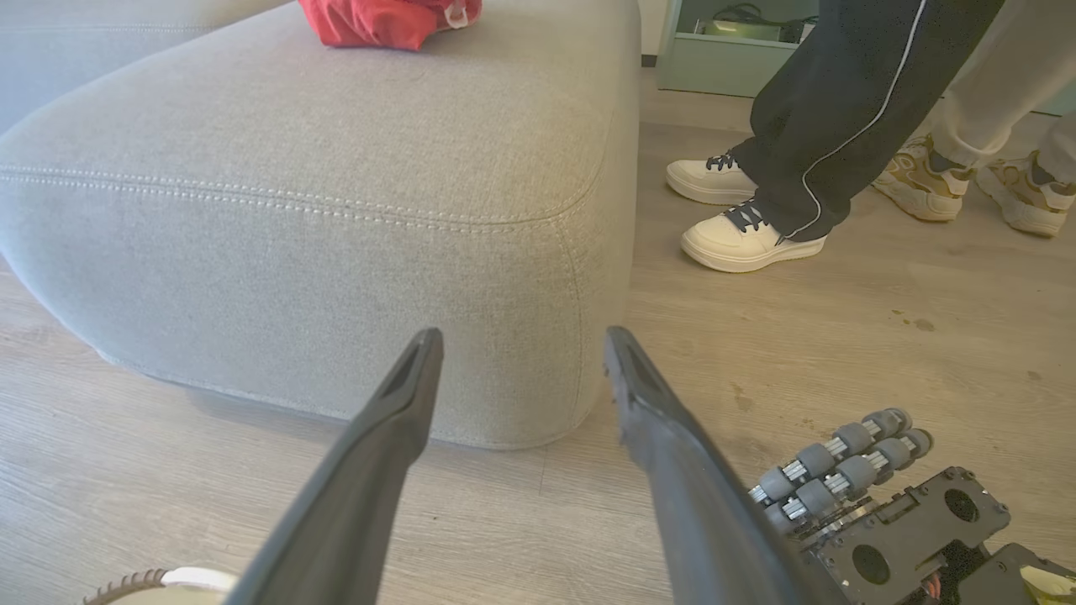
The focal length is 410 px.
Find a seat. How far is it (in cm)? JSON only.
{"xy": [336, 168], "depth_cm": 25.8}
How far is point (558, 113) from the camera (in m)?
0.311
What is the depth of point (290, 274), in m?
0.269
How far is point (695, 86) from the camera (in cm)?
130.6
